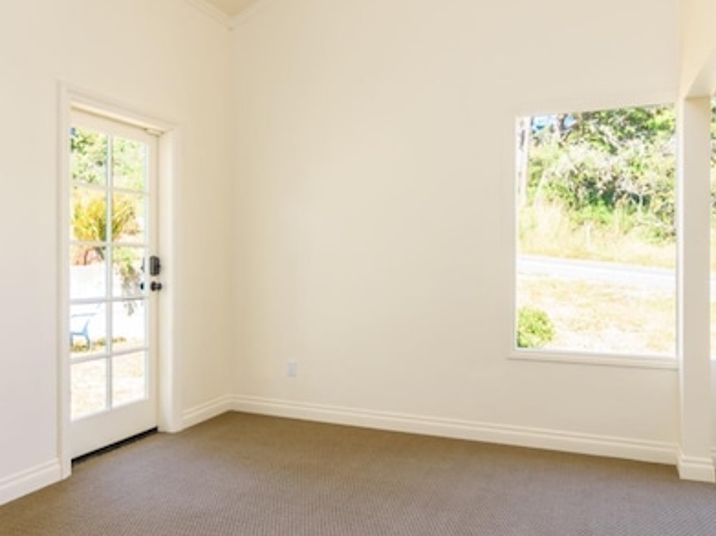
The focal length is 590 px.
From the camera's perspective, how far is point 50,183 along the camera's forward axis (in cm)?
308

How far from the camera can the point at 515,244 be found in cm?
397

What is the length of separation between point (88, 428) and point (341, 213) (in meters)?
2.24

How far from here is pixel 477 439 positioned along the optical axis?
4.06 meters

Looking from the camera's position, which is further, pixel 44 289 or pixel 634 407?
pixel 634 407

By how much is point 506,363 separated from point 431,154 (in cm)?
150

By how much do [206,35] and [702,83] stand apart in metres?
3.27

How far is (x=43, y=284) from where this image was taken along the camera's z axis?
120 inches

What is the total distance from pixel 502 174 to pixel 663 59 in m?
1.11

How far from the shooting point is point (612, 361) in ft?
12.5

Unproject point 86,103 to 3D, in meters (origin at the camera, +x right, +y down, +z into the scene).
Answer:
(-1.59, -0.97, 3.31)

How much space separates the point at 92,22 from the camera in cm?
332

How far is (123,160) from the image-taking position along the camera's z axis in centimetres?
377

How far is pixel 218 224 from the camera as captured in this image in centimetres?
457

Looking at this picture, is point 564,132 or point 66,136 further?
point 564,132

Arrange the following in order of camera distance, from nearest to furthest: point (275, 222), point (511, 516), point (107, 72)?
point (511, 516) → point (107, 72) → point (275, 222)

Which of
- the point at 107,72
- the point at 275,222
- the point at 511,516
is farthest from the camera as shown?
the point at 275,222

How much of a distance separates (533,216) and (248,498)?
98.7 inches

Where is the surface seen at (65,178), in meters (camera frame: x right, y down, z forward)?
(-1.64, -0.50, 3.15)

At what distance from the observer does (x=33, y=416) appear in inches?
118

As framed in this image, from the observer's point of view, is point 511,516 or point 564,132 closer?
point 511,516

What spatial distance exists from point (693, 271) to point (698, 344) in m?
0.41

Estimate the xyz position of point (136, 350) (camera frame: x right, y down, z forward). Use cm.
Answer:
(-150, 55, 387)
